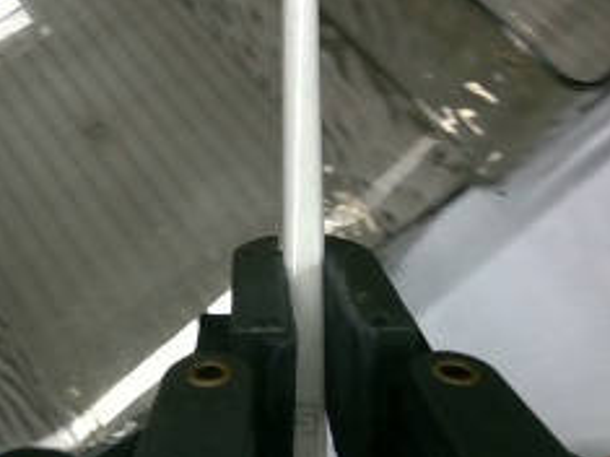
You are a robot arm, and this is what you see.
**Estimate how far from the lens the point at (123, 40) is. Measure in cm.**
I'd say 26.5 cm.

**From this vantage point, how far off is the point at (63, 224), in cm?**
About 22.9 cm from the camera.

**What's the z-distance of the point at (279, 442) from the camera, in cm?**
The depth is 7.8 cm.

